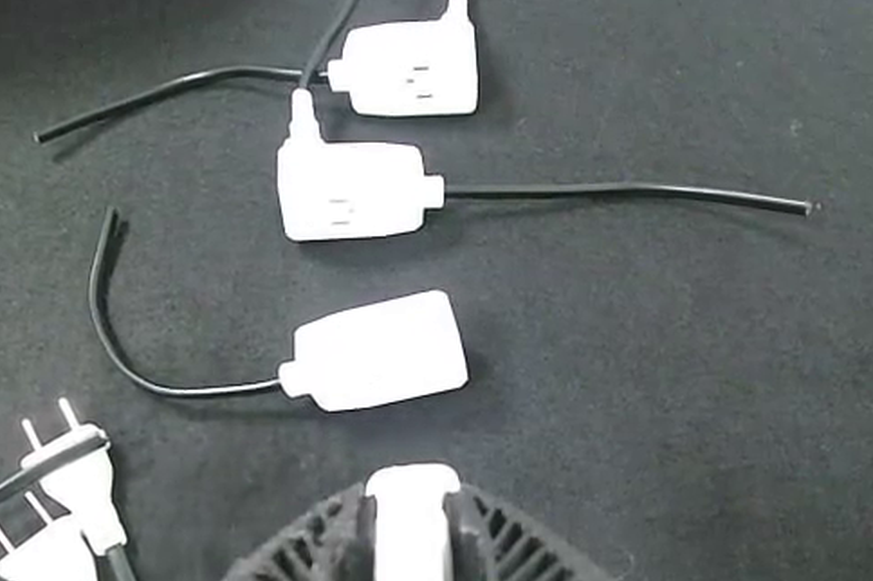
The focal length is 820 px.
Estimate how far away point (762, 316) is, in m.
0.259
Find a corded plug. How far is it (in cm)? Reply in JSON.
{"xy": [82, 484], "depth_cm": 23.9}
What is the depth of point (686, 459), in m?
0.240
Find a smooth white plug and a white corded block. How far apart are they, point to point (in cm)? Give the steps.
Smooth white plug: at (386, 352), depth ≈ 23.9 cm
White corded block: at (413, 554), depth ≈ 12.4 cm
Difference across the image ≈ 3.8 cm
Depth difference = 23.9 - 12.4 = 11.5 cm
Distance = √(difference across the image² + depth difference²) = √(3.8² + 11.5²) = 12.1 cm
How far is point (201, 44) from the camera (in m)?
0.332
